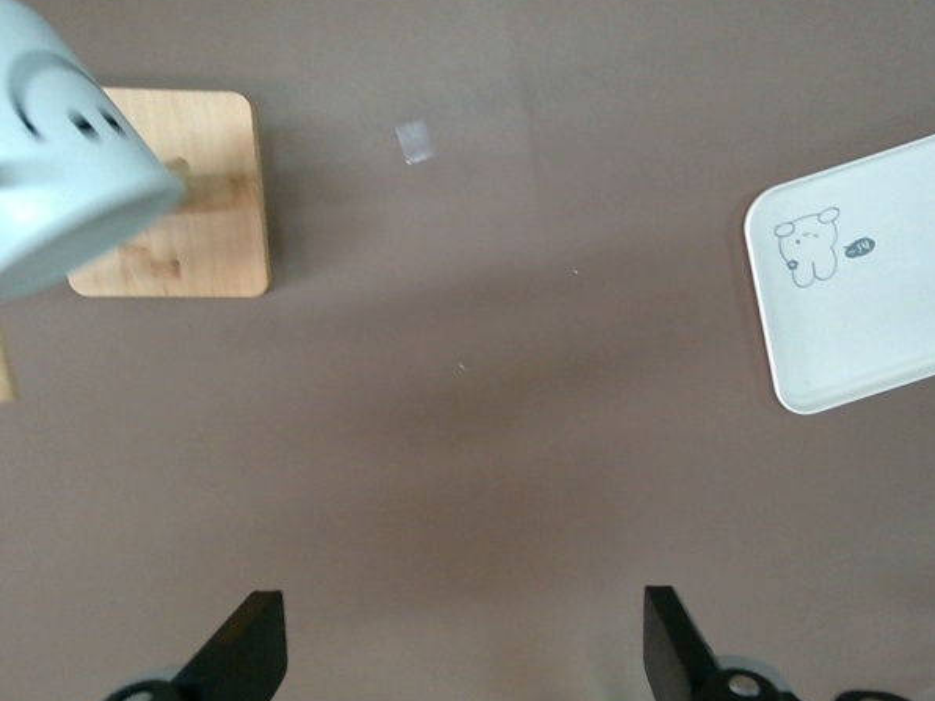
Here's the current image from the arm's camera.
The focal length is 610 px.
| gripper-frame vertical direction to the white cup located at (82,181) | up |
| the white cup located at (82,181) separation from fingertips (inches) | 8.7 |
